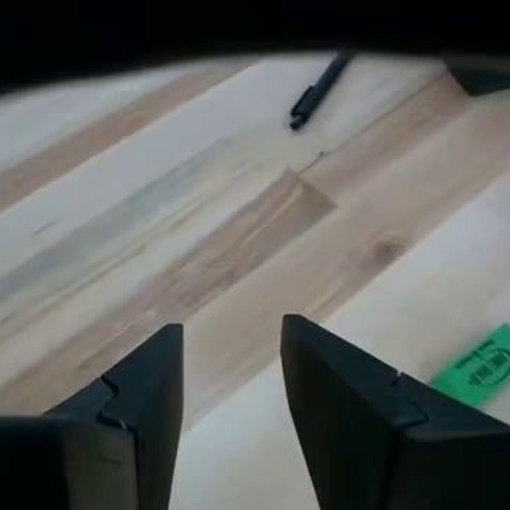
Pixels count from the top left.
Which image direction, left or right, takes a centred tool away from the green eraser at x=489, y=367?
left
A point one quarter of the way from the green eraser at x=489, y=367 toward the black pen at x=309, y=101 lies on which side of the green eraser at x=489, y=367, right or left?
left
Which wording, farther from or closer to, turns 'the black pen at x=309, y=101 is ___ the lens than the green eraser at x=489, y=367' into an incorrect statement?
closer to
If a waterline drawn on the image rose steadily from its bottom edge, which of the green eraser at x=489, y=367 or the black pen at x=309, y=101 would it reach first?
the green eraser
